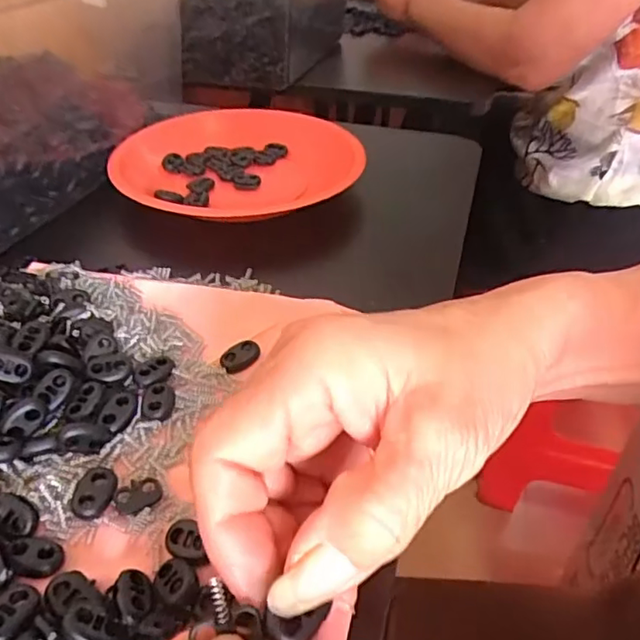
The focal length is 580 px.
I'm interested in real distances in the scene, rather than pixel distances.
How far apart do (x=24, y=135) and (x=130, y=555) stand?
31.7 cm

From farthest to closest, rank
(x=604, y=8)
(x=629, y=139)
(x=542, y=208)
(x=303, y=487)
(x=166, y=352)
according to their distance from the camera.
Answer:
(x=542, y=208) → (x=629, y=139) → (x=604, y=8) → (x=166, y=352) → (x=303, y=487)

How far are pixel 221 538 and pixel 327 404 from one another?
0.044 meters

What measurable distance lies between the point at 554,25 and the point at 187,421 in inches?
23.24

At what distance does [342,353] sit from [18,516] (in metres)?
0.155

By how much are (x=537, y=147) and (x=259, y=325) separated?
25.84 inches

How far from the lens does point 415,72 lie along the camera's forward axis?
0.766m

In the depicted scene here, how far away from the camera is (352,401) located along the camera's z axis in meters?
0.163

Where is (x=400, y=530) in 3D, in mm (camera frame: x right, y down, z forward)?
(20, 53, 146)

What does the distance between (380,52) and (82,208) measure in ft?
1.735

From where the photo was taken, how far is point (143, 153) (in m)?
0.459

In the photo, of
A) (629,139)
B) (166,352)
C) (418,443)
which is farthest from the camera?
(629,139)

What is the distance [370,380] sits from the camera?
16.3cm

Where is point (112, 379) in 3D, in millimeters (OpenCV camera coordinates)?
(-100, 29, 282)

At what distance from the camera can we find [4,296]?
32.6 centimetres

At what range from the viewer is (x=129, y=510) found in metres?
0.235

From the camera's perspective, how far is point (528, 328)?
0.190 meters

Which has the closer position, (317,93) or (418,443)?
(418,443)

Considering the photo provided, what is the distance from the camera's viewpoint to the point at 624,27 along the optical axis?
2.048 ft

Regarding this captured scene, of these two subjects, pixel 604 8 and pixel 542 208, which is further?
pixel 542 208

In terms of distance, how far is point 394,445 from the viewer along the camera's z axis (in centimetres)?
15.6

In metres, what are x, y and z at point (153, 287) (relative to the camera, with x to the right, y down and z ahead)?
(-0.101, -0.019, 0.354)

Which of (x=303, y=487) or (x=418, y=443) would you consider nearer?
(x=418, y=443)
